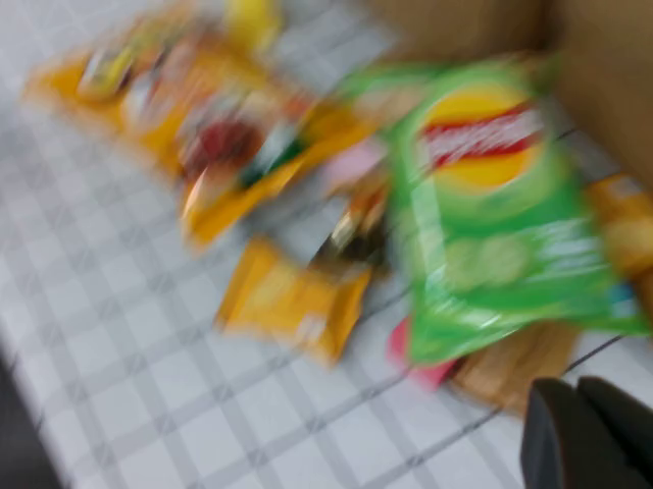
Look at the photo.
the surface at 18,459 ↔ the surface at 425,433 distance: 73 centimetres
closer to camera (the surface at 240,443 vs the surface at 18,459): the surface at 240,443
the surface at 238,273 distance from viewpoint: 43 centimetres
